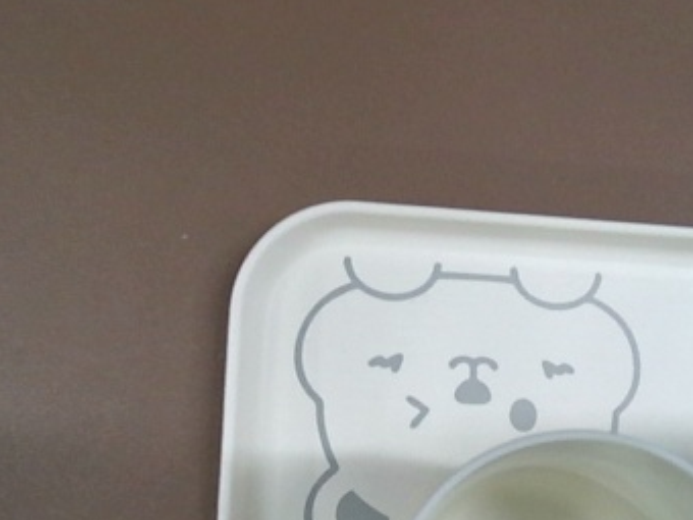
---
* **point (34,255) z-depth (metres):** 0.235
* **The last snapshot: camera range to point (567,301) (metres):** 0.234
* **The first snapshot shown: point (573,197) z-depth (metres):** 0.245
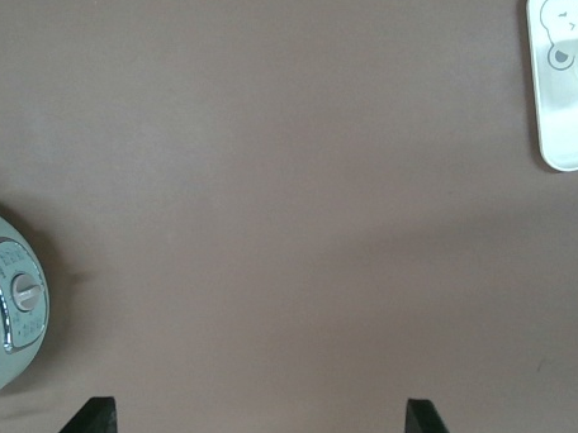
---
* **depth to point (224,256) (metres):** 0.595
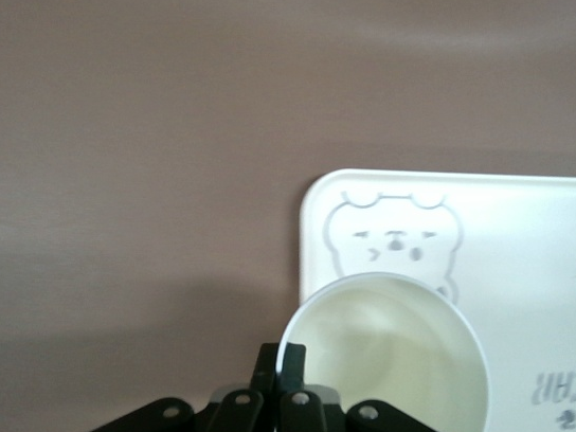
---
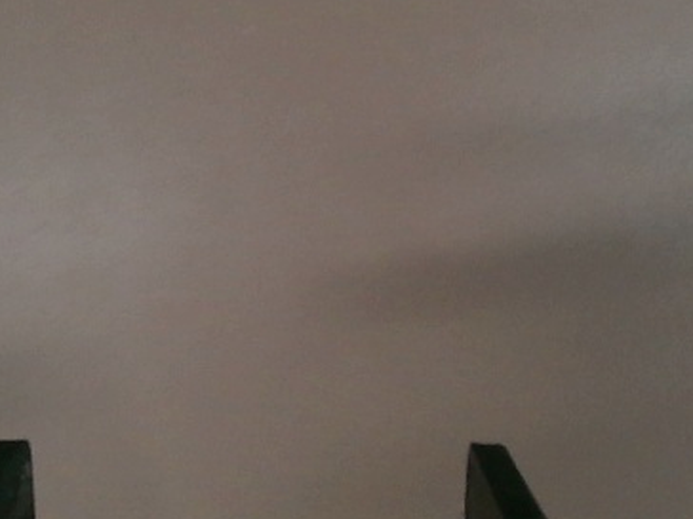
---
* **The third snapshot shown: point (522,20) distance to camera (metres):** 0.318
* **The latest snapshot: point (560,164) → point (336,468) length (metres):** 0.226
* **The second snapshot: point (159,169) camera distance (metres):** 0.581
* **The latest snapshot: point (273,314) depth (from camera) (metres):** 0.442
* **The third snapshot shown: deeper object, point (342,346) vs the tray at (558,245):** tray at (558,245)
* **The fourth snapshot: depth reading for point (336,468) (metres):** 0.453
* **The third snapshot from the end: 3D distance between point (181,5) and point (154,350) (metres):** 0.410
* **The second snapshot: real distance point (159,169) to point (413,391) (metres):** 0.423
